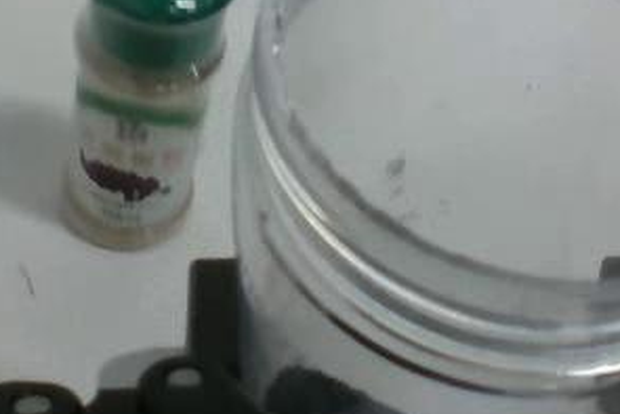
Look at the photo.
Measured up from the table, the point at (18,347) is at 0mm.
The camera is 312mm above the table.
